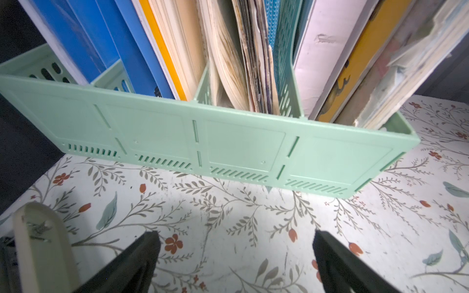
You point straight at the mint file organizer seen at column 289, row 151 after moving 5cm to the right and 2cm up.
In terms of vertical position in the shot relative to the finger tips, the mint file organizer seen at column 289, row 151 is further up.
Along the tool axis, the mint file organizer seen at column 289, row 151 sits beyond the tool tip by 6cm.
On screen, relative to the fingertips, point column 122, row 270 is lower.
